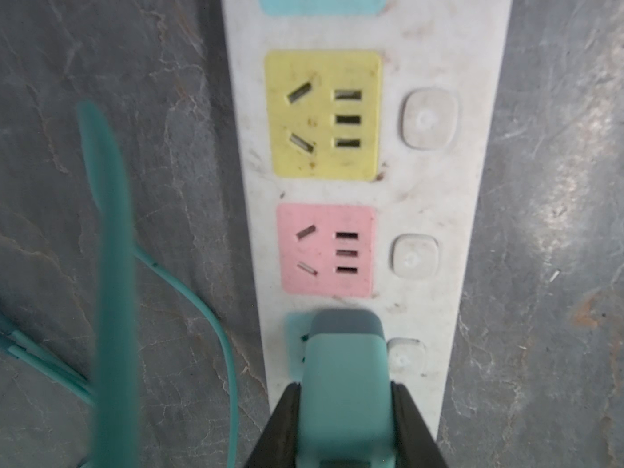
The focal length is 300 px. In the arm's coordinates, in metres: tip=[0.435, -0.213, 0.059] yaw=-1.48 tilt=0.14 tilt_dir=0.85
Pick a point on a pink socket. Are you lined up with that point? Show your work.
Pink socket: at (325, 251)
Going straight down, the gripper lands at: (358, 292)
Gap right in the image ~ -0.010 m
Gap up in the image ~ 0.035 m
Image right, in the arm's axes = (cos(yaw), sin(yaw)) = (cos(-1.48), sin(-1.48)) = (0.091, -0.996)
Image up, in the arm's axes = (-sin(yaw), cos(yaw)) = (0.996, 0.091)
Move = gap right * image right + gap up * image up = -0.010 * (0.091, -0.996) + 0.035 * (0.996, 0.091) = (0.034, 0.013) m
Target = tip + move = (0.435, -0.213) + (0.034, 0.013) = (0.469, -0.200) m
Distance to move = sqrt(0.034**2 + 0.013**2) = 0.036 m
Lined up (within 0.02 m)? 0.036 >= 0.02, so no
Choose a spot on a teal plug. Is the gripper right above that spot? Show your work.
Teal plug: at (346, 361)
Going straight down, the gripper lands at: (358, 292)
Gap right in the image ~ 0.000 m
Gap up in the image ~ 0.013 m (as if seen from straight overhead; perspective puts the point's pixel below the landing spot)
Image right, in the arm's axes = (cos(yaw), sin(yaw)) = (cos(-1.48), sin(-1.48)) = (0.091, -0.996)
Image up, in the arm's axes = (-sin(yaw), cos(yaw)) = (0.996, 0.091)
Move = gap right * image right + gap up * image up = 0.000 * (0.091, -0.996) + 0.013 * (0.996, 0.091) = (0.013, 0.001) m
Target = tip + move = (0.435, -0.213) + (0.013, 0.001) = (0.448, -0.212) m
Distance to move = sqrt(0.013**2 + 0.001**2) = 0.013 m
Lined up (within 0.02 m)? 0.013 < 0.02, so yes
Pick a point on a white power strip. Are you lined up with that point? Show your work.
White power strip: at (431, 186)
Going straight down, the gripper lands at: (358, 292)
Gap right in the image ~ 0.024 m
Gap up in the image ~ 0.058 m
Image right, in the arm's axes = (cos(yaw), sin(yaw)) = (cos(-1.48), sin(-1.48)) = (0.091, -0.996)
Image up, in the arm's axes = (-sin(yaw), cos(yaw)) = (0.996, 0.091)
Move = gap right * image right + gap up * image up = 0.024 * (0.091, -0.996) + 0.058 * (0.996, 0.091) = (0.060, -0.019) m
Target = tip + move = (0.435, -0.213) + (0.060, -0.019) = (0.495, -0.232) m
Distance to move = sqrt(0.060**2 + (-0.019)**2) = 0.063 m
Lined up (within 0.02 m)? 0.063 >= 0.02, so no
